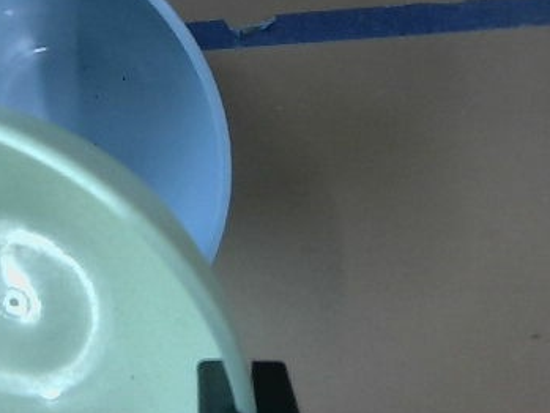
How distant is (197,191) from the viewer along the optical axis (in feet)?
0.773

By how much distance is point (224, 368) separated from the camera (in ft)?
0.517

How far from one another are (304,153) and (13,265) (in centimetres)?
10.5

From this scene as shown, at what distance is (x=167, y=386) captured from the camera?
0.178 m

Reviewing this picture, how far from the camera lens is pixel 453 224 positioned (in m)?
0.253

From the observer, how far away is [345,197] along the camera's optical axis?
253 millimetres

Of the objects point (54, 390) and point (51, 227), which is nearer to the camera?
point (51, 227)

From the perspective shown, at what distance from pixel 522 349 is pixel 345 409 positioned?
0.065 metres

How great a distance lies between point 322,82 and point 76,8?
85 mm

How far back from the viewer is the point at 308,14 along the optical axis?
23.5 centimetres

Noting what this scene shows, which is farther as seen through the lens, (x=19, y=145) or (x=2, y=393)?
(x=2, y=393)

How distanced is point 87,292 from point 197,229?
0.053 m

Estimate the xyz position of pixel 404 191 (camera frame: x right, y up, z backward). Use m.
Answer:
(0.043, 0.005, -0.251)

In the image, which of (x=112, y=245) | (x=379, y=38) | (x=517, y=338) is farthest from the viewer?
(x=517, y=338)

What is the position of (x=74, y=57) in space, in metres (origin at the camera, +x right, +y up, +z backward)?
(-0.068, 0.050, -0.239)

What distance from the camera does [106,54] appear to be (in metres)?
0.237

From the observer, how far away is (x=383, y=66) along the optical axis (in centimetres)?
23.9

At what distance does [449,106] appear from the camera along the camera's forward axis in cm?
24.1

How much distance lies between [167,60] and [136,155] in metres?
0.035

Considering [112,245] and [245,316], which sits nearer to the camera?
[112,245]

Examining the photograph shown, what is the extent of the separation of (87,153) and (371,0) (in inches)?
4.80

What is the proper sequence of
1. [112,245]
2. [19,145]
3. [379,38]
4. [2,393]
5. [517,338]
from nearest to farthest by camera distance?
[19,145] < [112,245] < [2,393] < [379,38] < [517,338]

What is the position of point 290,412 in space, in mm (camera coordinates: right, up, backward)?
(3, -38, -139)
